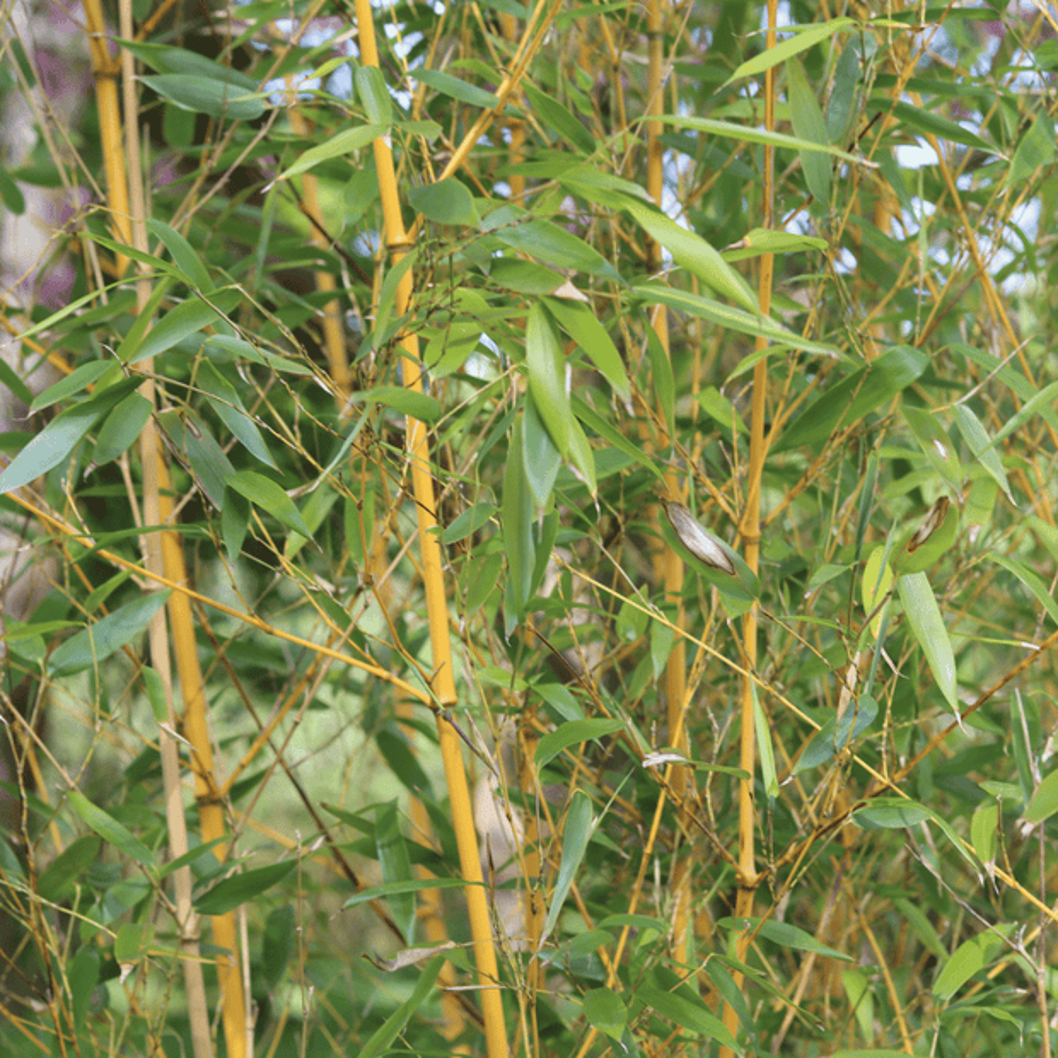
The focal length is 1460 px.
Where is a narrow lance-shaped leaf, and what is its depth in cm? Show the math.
Pixel: (570, 855)
Endpoints: (541, 944), (586, 794)
Size in pixels = sqrt((586 - 541)^2 + (944 - 794)^2) = 157 px
Actual size: about 8.2 cm
Depth = focal length * actual size / size in pixels = 1460 * 8.2 / 157 = 76.3 cm
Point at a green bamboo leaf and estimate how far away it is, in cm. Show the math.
Pixel: (761, 137)
Endpoints: (662, 115), (874, 164)
Size in pixels = sqrt((874 - 662)^2 + (164 - 115)^2) = 218 px
Actual size: about 10.2 cm
Depth = focal length * actual size / size in pixels = 1460 * 10.2 / 218 = 68.3 cm
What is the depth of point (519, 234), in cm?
68.5
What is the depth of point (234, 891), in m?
0.938
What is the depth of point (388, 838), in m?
0.930
